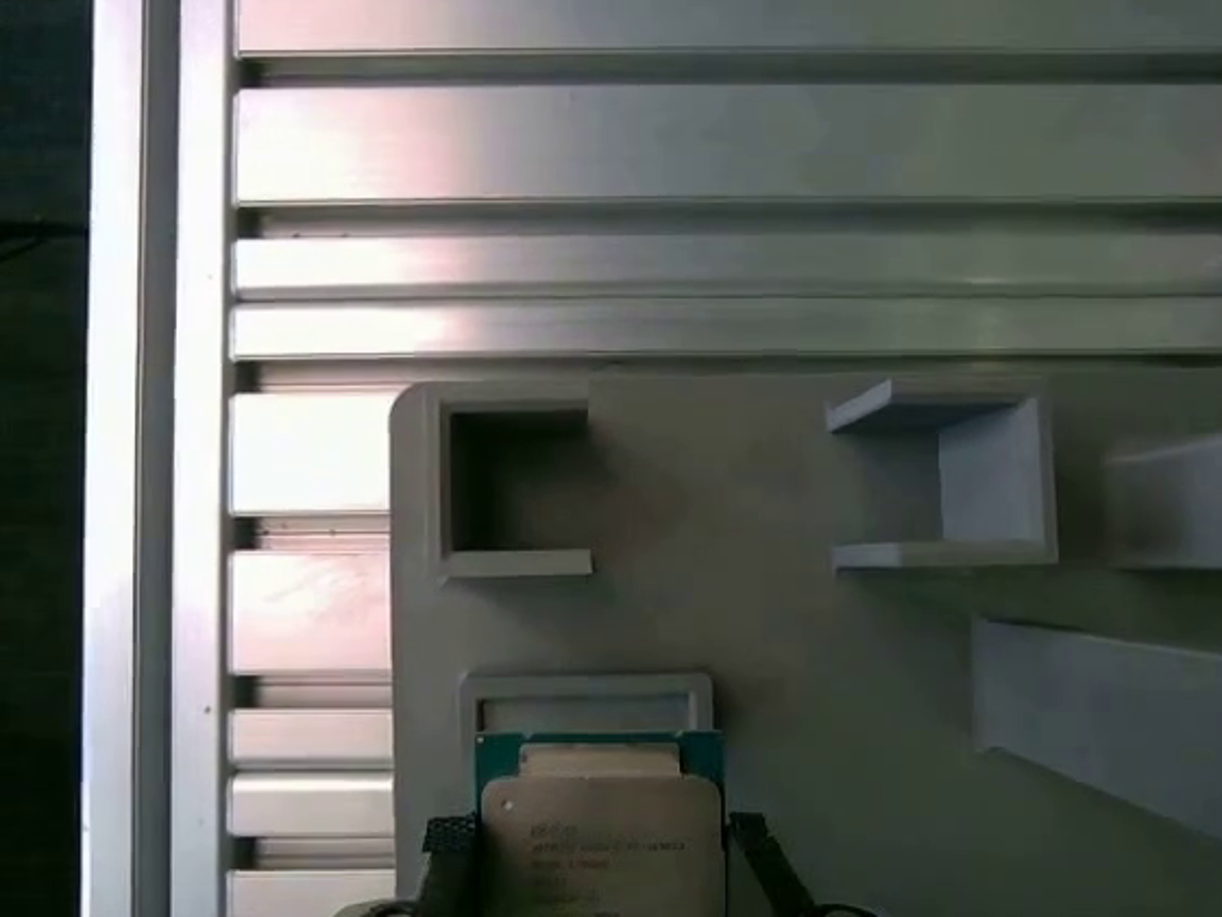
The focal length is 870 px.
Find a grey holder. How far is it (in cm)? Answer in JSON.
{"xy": [952, 454], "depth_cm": 20.3}
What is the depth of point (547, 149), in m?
0.221
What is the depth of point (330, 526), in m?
0.220
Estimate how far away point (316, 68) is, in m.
0.226
